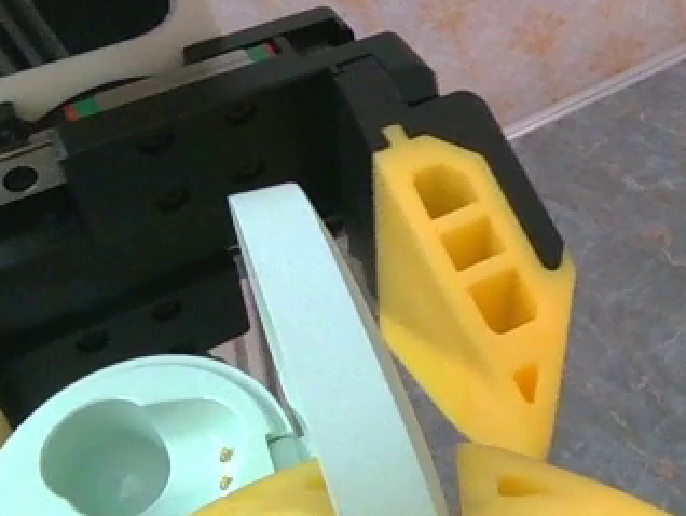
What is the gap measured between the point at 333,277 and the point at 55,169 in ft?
0.303

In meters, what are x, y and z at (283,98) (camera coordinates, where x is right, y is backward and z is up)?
(-0.011, -0.162, 0.031)

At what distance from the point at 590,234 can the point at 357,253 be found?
465 mm

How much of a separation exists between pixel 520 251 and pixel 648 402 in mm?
388

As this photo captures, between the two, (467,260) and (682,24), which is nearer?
(467,260)

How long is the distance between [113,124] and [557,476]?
0.343 ft

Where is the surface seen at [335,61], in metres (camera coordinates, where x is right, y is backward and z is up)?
(-0.001, -0.164, 0.039)

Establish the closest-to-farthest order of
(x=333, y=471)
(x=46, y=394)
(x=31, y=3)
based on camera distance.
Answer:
(x=333, y=471), (x=31, y=3), (x=46, y=394)

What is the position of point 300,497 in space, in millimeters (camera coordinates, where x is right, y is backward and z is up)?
(-4, -80, -21)

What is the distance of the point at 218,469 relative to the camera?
117 mm

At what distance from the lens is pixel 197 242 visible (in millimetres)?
176

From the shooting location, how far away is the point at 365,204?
16.2cm

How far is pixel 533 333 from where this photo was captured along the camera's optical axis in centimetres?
14.4

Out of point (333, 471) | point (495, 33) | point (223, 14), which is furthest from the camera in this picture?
point (495, 33)

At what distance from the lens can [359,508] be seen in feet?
0.233

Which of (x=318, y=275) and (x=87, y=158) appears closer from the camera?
(x=318, y=275)

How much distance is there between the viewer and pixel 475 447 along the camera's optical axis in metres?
0.089

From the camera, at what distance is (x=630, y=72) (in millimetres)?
730

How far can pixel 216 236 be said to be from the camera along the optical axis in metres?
0.178

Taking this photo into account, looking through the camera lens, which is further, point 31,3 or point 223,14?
point 223,14

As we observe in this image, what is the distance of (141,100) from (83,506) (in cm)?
7.5

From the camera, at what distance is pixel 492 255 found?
0.153 meters
